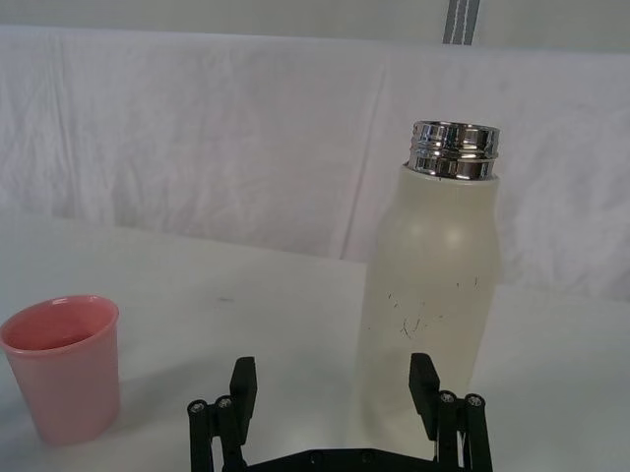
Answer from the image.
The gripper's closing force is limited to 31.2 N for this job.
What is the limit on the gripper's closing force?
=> 31.2 N
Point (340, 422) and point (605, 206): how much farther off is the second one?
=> 236 mm.
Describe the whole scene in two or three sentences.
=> A cream-coloured bottle with a shiny metal neck and no lid stands on a pale table, with a pink cup to its left. The two black fingers of a gripper reach in from the bottom of the view. A white cloth hangs behind the table.
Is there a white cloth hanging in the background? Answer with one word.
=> Yes
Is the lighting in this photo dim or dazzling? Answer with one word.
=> Dim
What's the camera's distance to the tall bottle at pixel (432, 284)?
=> 195 mm.
